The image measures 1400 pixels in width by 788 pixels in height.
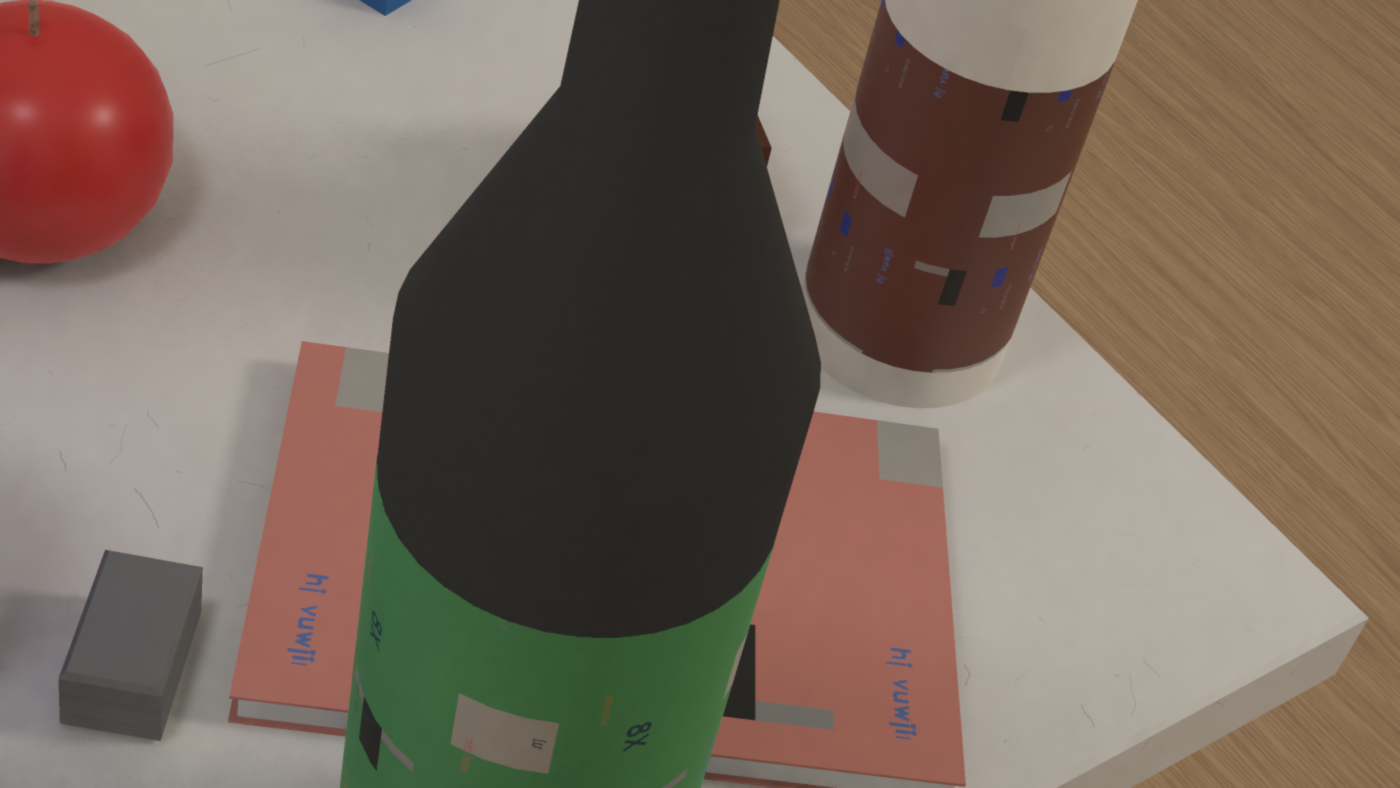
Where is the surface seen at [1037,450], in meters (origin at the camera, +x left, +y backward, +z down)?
(-0.099, -0.674, 0.017)

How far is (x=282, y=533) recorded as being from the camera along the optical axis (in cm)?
58.9

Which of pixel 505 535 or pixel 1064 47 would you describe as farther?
pixel 1064 47

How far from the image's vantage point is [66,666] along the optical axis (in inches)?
21.15

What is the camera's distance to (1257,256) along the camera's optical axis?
1965 millimetres

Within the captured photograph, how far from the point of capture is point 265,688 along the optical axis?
0.554 meters

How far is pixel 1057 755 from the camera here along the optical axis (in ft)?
1.955

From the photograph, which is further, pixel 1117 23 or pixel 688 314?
pixel 1117 23

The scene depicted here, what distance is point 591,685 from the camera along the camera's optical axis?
413 millimetres

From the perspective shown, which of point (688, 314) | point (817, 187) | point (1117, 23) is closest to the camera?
point (688, 314)

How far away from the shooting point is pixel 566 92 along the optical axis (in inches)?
14.19

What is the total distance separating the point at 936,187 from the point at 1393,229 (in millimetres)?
1510

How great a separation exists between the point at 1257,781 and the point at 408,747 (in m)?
1.216

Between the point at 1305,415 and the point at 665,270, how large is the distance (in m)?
1.547

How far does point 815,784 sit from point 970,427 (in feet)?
0.471

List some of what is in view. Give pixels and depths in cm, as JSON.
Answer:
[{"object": "block", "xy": [130, 645], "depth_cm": 54.4}]

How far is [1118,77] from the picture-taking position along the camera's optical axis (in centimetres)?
211.5

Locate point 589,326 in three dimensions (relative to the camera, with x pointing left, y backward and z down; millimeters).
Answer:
(18, -367, -11)
